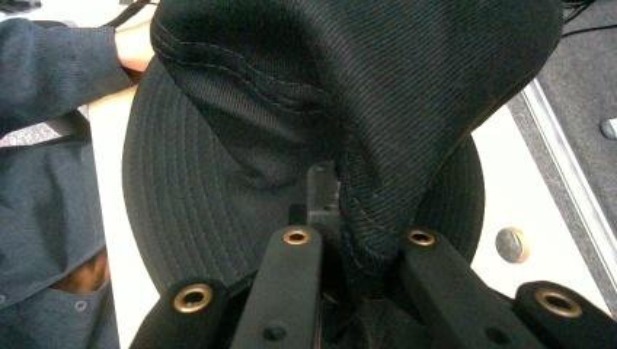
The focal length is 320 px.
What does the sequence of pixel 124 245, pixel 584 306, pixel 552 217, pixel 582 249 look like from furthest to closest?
pixel 582 249 → pixel 552 217 → pixel 124 245 → pixel 584 306

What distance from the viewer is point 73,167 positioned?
45.8cm

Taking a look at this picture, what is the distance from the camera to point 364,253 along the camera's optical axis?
0.223 feet

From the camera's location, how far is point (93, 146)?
17.17 inches

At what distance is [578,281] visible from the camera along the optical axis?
0.419 m

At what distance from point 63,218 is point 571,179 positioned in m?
1.497

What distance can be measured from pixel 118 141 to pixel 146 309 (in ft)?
0.747

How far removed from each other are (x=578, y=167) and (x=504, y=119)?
1.003 metres

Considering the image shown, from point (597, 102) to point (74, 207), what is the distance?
172.3 cm

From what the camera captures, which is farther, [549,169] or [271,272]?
[549,169]

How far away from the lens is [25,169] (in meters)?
0.435

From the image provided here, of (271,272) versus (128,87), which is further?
(128,87)

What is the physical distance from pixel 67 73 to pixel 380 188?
1.605 feet

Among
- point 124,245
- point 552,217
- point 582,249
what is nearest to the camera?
point 124,245

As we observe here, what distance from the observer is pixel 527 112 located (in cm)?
122.4

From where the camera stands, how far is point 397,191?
2.47 inches

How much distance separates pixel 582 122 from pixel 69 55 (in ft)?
5.278

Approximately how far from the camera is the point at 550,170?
116.9cm

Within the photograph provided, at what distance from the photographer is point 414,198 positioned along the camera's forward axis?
0.064 metres

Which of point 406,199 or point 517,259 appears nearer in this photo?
point 406,199

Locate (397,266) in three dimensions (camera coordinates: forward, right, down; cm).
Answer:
(7.3, 2.1, 2.1)

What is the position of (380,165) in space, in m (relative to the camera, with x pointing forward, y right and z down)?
(0.061, 0.014, -0.002)

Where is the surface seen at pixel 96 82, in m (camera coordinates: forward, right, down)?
(0.425, -0.286, -0.125)
